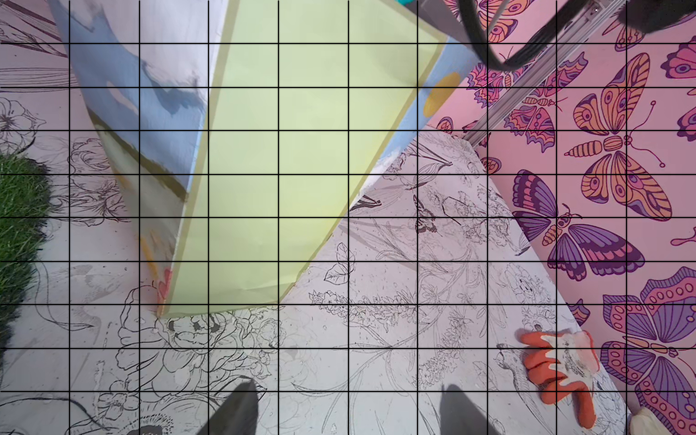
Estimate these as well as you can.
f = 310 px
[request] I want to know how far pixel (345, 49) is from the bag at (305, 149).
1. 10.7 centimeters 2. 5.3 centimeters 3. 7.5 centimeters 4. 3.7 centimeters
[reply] 2
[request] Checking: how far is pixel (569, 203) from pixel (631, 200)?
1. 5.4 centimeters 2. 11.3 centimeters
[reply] 2
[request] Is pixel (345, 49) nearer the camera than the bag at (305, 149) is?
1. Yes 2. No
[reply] 1
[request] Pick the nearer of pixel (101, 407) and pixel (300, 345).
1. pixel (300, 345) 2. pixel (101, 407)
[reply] 2
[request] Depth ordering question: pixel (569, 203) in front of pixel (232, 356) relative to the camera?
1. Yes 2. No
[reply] 2
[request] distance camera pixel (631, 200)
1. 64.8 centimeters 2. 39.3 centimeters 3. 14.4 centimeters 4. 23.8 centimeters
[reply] 1
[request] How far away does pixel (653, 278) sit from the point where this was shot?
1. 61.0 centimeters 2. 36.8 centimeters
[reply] 1
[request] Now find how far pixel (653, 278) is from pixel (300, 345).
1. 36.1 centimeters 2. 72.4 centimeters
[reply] 2
